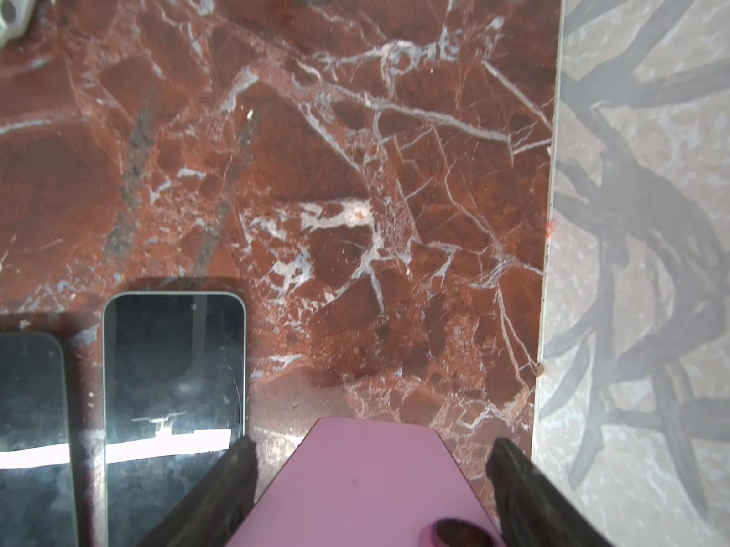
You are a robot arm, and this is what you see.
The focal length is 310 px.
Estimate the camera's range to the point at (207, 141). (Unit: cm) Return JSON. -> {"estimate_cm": 18.5}
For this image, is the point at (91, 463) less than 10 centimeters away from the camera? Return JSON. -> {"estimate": false}
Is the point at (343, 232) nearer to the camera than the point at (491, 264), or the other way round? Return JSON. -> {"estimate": "point at (343, 232)"}
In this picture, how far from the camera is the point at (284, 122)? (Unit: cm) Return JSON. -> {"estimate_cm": 19.8}
